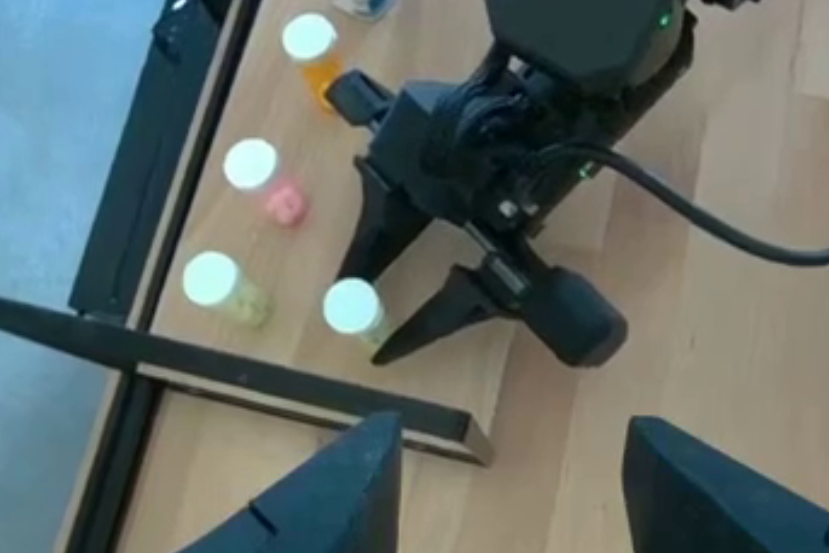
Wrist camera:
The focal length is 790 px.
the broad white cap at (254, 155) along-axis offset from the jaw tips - 12 in
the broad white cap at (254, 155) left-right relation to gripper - Left
